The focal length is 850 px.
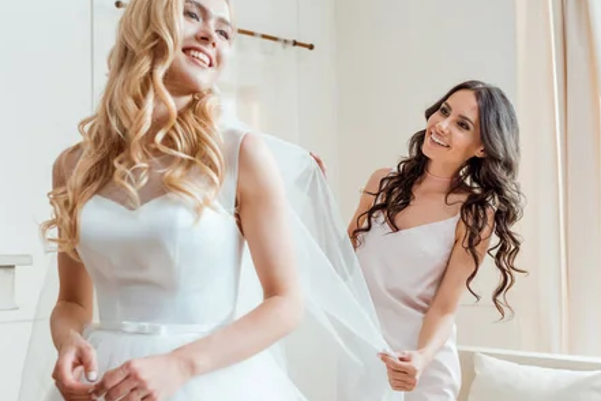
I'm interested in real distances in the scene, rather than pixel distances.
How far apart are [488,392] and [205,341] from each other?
1.87m

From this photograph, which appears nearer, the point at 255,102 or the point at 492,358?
the point at 492,358

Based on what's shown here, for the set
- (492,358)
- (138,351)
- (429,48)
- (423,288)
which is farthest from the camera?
(429,48)

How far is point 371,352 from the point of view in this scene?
1661mm

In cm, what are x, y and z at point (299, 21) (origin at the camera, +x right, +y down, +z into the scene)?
(-1, -98, 469)

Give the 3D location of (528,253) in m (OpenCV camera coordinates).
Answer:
(0.95, 0.22, 3.56)

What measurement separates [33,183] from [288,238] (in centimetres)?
244

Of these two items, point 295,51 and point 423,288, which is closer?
point 423,288

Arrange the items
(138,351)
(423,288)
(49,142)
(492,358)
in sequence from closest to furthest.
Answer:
(138,351) < (423,288) < (492,358) < (49,142)

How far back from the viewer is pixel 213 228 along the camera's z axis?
137 centimetres

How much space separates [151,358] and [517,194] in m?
1.35

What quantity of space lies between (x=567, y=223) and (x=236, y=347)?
2.47 m

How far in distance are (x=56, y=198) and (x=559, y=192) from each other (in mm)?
2452

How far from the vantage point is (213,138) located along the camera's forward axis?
1.41 meters

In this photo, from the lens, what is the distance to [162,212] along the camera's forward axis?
53.2 inches

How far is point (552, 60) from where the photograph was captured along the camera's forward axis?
3521 millimetres

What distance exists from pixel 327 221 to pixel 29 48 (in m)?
2.36

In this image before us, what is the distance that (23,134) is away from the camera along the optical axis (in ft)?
11.6

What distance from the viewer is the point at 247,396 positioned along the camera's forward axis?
133cm

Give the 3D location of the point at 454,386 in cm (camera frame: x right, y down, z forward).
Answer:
(39, 47, 216)

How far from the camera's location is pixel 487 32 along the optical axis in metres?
4.01

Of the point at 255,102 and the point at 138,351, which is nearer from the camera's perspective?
the point at 138,351

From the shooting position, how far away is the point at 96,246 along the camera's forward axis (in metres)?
1.39
